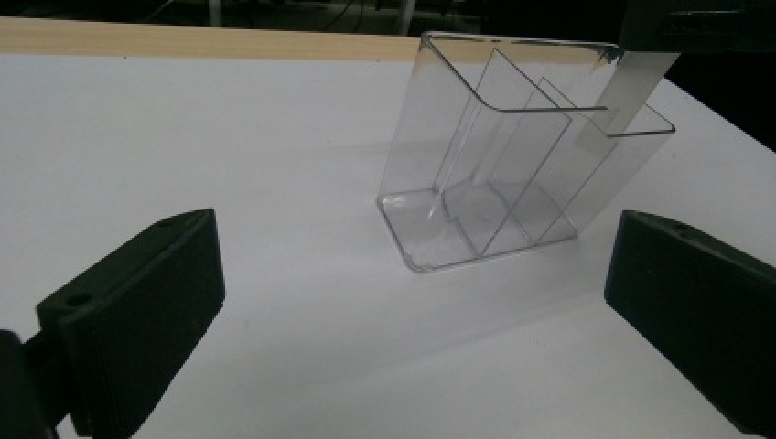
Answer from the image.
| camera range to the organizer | 16.6cm |
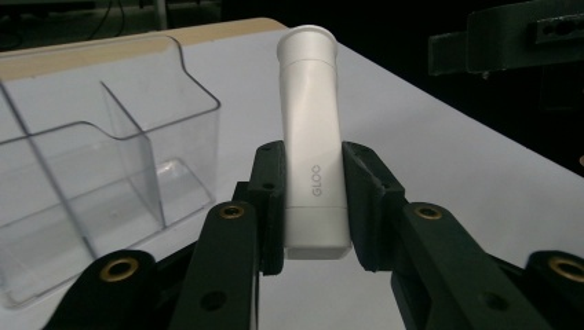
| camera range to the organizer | 17.6cm |
